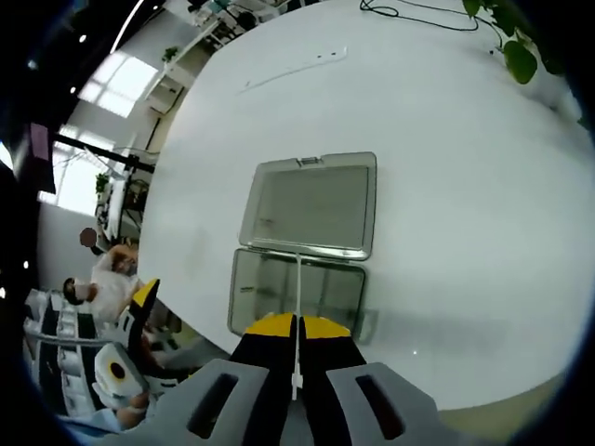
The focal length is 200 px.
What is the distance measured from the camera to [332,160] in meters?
0.21

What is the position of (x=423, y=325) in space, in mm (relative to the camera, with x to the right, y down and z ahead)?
(135, 107, 161)

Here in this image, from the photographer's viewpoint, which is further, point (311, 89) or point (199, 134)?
point (199, 134)

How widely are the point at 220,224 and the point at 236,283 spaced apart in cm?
13.5

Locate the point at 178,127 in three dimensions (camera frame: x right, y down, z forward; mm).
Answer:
(-458, -378, 577)

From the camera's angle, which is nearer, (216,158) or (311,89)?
(311,89)

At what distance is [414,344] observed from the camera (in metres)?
0.16

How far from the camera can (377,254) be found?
0.20 meters

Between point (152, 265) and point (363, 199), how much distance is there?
0.62 metres

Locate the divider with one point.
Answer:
(297, 283)

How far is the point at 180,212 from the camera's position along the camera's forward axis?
0.42m

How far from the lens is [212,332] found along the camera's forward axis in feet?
1.00

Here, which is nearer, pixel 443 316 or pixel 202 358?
pixel 443 316

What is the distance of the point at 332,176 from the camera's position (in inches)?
8.47

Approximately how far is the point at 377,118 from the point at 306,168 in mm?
126

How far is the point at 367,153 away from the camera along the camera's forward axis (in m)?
0.19

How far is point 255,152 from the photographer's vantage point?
1.051 ft

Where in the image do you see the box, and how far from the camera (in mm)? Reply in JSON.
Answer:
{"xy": [307, 207], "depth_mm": 224}

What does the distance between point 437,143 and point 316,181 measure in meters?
0.16
